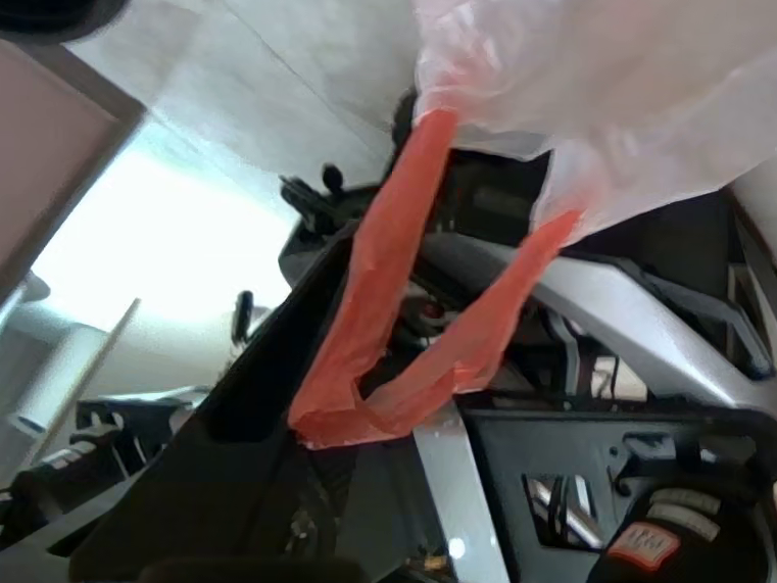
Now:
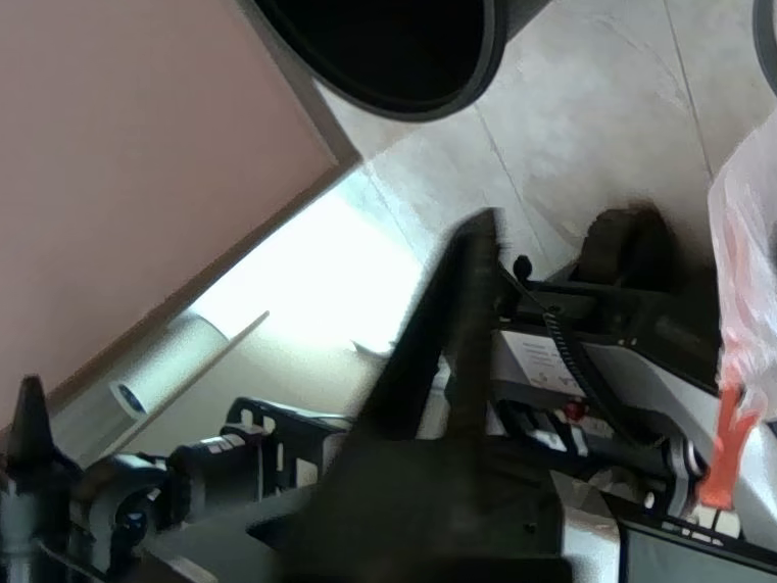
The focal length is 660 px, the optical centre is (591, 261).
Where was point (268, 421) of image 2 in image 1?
[116, 417]
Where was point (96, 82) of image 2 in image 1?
out of view
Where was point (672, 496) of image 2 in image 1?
[566, 363]
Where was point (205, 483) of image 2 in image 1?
[66, 500]
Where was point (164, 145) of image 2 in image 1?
out of view
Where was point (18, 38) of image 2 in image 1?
out of view
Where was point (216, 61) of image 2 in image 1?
out of view
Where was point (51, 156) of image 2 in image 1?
out of view
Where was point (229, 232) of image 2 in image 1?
[10, 230]
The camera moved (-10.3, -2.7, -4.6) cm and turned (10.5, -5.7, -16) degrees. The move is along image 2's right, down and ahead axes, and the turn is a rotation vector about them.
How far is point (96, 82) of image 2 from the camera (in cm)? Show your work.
Match in image 1: out of view, so can't triangulate
Estimated depth ≈ 79.1 cm
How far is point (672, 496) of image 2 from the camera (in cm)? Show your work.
Match in image 1: (566, 363)
Lens distortion: small
With the camera's turn undone = (566, 363) rotated by (-10.5, 5.7, 16) degrees = (586, 488)
Shift in x = 586 - 672 = -86 px
Pixels from centre = 586 - 591 = -5 px
Depth = (focal length × move right - pixels from centre × move ahead) / shift = (660 × (-10.3) - (-5) × (-4.6)) / (-86) = (-6798 - 23) / (-86) = -6821 / (-86) = 79.3 cm
